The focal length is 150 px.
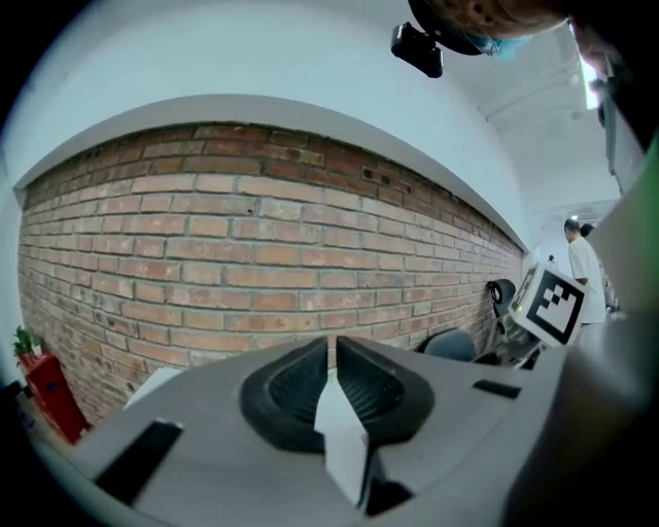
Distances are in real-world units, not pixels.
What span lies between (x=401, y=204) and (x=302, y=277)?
425mm

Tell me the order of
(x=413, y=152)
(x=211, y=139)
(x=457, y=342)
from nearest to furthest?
(x=211, y=139), (x=413, y=152), (x=457, y=342)

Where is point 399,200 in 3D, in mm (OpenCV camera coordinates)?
(244, -225, 506)

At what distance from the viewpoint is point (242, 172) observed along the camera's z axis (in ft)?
1.121

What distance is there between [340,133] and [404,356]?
0.494 meters

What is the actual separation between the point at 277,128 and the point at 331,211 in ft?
1.012

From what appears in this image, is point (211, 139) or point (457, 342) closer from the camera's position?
point (211, 139)

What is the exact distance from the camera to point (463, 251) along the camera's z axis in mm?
664

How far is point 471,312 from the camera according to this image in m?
0.708

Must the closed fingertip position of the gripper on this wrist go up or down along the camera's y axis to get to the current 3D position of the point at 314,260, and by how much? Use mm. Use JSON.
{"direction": "up", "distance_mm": 59}

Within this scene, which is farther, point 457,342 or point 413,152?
point 457,342

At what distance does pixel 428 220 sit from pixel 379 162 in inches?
12.01

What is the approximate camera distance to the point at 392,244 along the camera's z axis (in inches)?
19.41

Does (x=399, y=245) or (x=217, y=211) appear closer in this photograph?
(x=217, y=211)

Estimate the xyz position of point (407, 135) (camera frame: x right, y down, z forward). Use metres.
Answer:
(0.225, -0.377, 0.352)

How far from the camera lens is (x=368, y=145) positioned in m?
0.393

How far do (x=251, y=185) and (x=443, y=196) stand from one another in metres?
0.785

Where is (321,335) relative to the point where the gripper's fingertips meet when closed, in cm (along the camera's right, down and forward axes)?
(-3.2, 14.8, 30.1)

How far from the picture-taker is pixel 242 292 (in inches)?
13.63

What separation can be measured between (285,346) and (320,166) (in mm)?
465

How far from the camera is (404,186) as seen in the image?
51.6cm

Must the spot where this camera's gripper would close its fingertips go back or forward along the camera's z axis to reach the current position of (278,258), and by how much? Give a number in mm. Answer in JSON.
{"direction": "forward", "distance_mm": 266}

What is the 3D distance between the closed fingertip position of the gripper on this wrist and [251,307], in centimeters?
32.1

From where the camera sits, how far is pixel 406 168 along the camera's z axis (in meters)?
0.522

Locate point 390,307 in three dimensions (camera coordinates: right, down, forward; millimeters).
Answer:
(201, 148, 490)

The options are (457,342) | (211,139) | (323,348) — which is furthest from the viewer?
(457,342)

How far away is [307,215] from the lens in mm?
399
